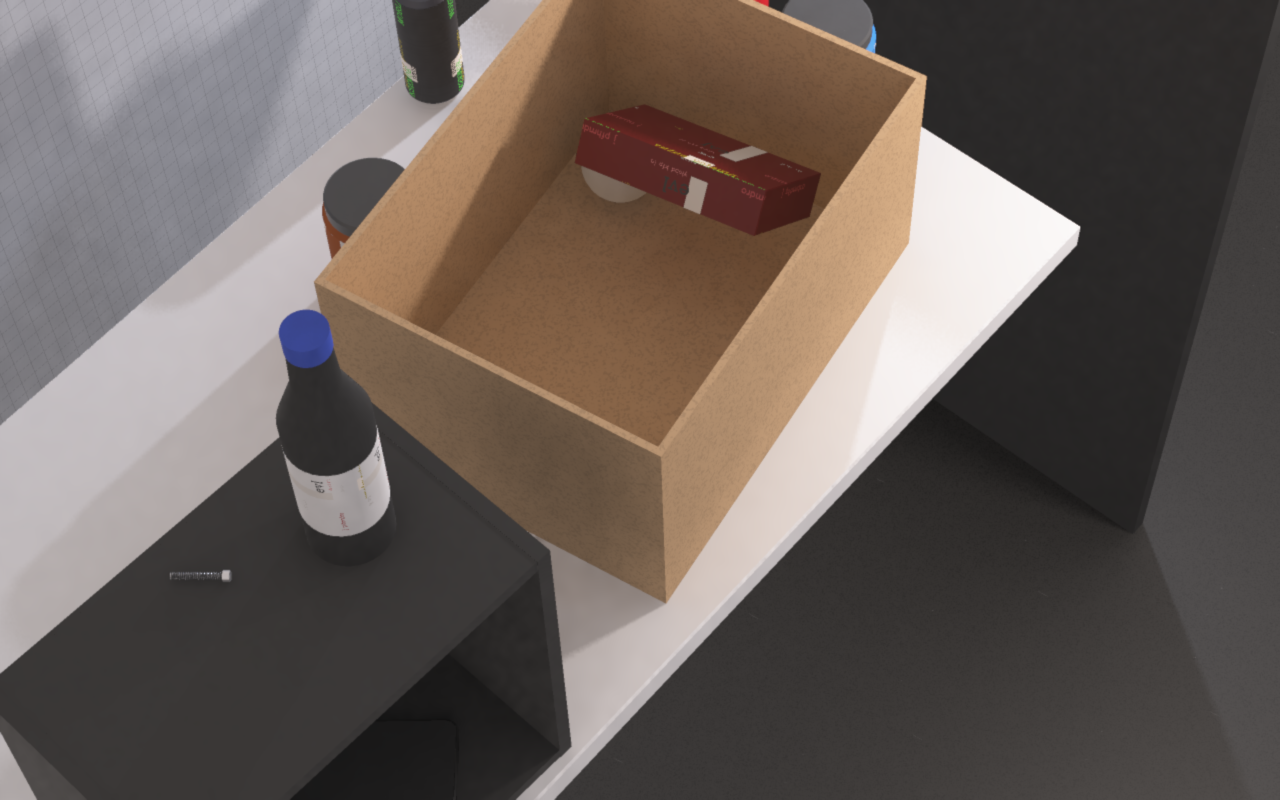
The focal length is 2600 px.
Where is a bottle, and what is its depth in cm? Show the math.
Location: (332, 448)
Endpoints: (283, 449), (376, 425)
Size in pixels = sqrt((376 - 283)**2 + (449 - 425)**2) = 96 px
Physical size ~ 5.8 cm
Depth = focal length * physical size / size in pixels = 2600 * 5.8 / 96 = 157.1 cm
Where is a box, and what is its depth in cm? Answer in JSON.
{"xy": [697, 169], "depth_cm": 204.1}
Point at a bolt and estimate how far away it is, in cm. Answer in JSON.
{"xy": [222, 575], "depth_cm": 168.8}
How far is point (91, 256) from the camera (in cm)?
258.6
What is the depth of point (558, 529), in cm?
202.2
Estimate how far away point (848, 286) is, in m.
2.084
